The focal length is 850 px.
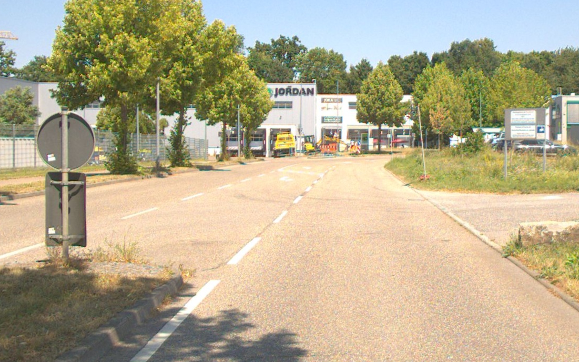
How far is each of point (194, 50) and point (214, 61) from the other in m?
2.47

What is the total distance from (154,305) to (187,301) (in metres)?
0.65

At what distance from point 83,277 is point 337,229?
25.0 feet

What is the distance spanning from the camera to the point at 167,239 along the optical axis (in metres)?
13.7

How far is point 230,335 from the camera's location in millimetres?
6895

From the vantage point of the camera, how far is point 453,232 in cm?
1527

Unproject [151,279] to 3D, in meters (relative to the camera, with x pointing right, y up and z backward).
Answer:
(-1.37, -0.93, -8.67)

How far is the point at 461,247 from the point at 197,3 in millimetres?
35000

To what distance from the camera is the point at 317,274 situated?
1001 centimetres

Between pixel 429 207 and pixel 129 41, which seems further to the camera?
pixel 129 41

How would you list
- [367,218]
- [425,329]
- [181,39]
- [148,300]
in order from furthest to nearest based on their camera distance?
[181,39] → [367,218] → [148,300] → [425,329]

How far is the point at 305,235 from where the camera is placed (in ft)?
47.6

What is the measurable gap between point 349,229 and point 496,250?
144 inches

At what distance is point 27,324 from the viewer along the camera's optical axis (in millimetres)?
6430

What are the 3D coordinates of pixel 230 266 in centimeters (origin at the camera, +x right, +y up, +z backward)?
(-72, -100, -1064)

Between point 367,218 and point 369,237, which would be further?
point 367,218

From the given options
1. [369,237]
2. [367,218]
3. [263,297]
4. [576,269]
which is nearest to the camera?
[263,297]

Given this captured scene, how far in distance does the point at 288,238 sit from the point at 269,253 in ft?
6.80

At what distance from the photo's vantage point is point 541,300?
845cm

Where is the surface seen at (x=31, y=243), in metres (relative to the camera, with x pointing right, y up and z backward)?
(-3.80, -0.87, -12.97)

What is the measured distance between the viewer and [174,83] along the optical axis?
43388 mm

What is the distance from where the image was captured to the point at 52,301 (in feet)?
24.0

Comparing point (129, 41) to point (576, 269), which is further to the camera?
point (129, 41)
